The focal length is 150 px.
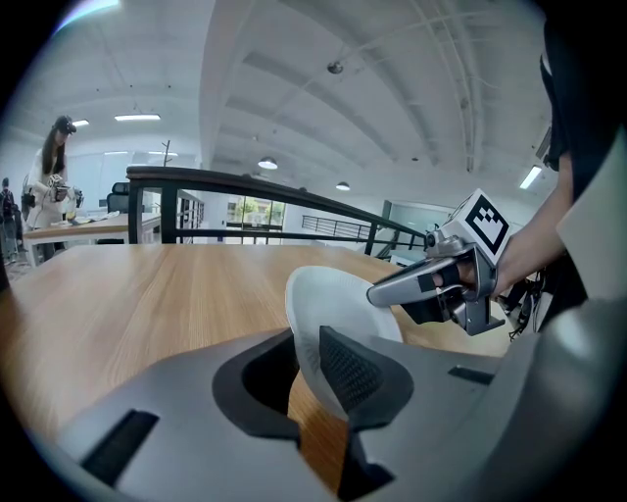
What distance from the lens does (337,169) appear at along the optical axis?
6.562 m

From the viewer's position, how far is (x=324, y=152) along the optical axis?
17.007 feet

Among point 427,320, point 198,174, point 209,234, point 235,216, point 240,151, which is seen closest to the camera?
point 427,320

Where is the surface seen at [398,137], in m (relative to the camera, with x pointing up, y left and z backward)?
(3.587, -2.647, -3.531)

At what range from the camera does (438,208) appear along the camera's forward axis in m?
4.723

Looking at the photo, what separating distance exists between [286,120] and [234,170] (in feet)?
13.114

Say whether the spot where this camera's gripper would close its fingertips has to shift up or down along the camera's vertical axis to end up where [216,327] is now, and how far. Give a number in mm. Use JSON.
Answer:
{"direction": "down", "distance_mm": 37}

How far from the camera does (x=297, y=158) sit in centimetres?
589.1

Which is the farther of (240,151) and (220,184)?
(240,151)

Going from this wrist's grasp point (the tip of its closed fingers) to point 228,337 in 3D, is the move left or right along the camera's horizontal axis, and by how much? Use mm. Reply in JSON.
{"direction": "left", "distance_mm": 103}

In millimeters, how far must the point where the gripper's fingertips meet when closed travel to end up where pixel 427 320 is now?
159

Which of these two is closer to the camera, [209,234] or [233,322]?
[233,322]

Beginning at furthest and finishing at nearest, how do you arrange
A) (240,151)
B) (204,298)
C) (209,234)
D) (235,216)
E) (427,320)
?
(235,216) > (240,151) > (209,234) > (204,298) > (427,320)

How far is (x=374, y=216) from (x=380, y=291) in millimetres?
1258

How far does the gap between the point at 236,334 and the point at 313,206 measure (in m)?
0.785

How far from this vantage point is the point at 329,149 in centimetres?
492.6

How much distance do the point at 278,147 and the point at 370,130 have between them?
11.336 ft

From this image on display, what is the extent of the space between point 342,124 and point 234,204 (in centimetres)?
620.1

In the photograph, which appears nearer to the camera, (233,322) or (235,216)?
(233,322)

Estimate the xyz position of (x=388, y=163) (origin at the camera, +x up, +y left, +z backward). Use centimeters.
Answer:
(375.3, -314.8, -523.5)

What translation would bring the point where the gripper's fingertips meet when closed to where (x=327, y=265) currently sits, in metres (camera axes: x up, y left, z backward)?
(0.014, -0.039, -0.362)

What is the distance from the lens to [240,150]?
523.5 centimetres

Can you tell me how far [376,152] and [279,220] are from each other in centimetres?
548.3

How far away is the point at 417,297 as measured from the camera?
0.138 meters

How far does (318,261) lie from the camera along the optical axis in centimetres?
49.6

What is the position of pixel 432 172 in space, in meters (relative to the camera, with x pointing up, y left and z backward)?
(3.039, -4.479, -4.242)

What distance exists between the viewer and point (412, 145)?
364.4 centimetres
